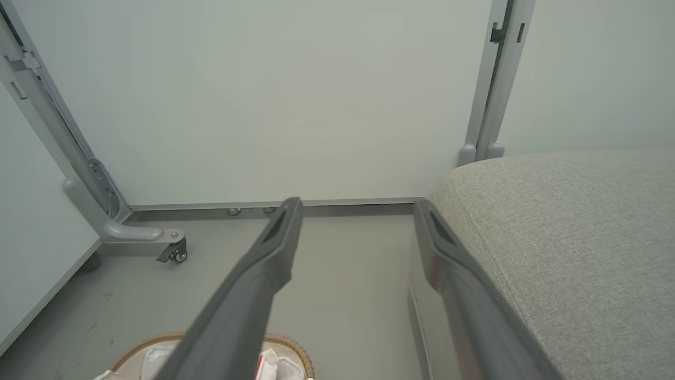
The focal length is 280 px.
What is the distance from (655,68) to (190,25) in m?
1.007

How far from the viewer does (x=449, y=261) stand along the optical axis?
0.078m

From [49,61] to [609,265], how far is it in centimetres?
102.0

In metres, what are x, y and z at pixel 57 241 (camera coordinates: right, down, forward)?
(-0.617, 0.114, 0.611)

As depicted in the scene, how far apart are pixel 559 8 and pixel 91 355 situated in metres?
1.172

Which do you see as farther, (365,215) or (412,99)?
(365,215)

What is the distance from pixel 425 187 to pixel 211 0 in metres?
0.648

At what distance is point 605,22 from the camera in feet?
1.683

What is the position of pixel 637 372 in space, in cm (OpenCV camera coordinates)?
(20.2, 12.3, 17.0)

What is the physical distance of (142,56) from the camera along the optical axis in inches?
23.30

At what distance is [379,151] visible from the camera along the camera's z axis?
704mm

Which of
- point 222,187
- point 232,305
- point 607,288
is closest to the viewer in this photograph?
point 232,305

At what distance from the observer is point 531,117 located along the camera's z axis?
0.637 meters

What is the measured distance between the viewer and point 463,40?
1.813 ft

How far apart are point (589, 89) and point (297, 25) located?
0.663 metres

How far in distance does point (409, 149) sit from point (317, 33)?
342 millimetres

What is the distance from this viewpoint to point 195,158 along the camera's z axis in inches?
29.01

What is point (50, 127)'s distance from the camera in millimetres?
624

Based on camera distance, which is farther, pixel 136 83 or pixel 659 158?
pixel 136 83

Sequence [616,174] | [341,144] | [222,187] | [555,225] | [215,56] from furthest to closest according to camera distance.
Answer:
[222,187]
[341,144]
[215,56]
[616,174]
[555,225]

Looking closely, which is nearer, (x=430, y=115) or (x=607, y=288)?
(x=607, y=288)

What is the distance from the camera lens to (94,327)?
2.023ft

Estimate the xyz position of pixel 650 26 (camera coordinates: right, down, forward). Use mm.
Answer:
(649, -340, 507)
